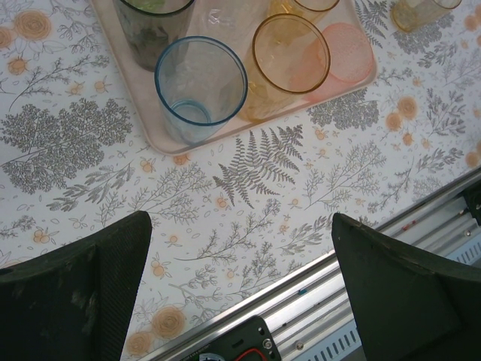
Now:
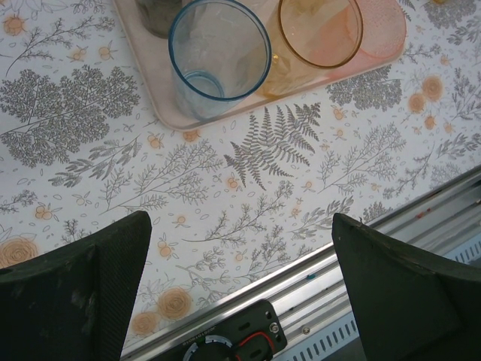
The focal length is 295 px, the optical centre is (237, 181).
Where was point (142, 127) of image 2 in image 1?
[135, 153]
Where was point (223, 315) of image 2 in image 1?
[217, 333]
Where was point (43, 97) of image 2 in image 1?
[42, 128]
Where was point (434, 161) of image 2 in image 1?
[414, 175]
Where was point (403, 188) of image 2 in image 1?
[387, 202]
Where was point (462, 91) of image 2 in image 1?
[436, 109]
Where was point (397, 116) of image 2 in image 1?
[376, 135]
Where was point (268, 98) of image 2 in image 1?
[253, 122]
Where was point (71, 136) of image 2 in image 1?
[68, 163]
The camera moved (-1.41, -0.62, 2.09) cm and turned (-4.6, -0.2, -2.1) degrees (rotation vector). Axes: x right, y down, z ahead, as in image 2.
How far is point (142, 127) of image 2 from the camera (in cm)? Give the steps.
In image 1: (135, 153)
Lens distortion: small
With the camera's turn undone = (135, 153) rotated by (4.6, 0.2, 2.1) degrees = (137, 125)
Disparity in x = 137 - 142 = -5 px, too small to triangulate
Depth: about 35.2 cm
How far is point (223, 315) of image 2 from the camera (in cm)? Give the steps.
In image 1: (217, 333)
Lens distortion: small
With the camera's turn undone = (217, 333) rotated by (4.6, 0.2, 2.1) degrees = (214, 303)
Disparity in y = 303 - 315 = -12 px
Pixels from centre = 303 - 181 = 122 px
Depth = (focal length * move down - pixels from centre * move ahead) / disparity = (295 * (-0.62) - 122 * 2.09) / (-12) = (-182.9 - 254.98) / (-12) = -437.88 / (-12) = 36.5 cm
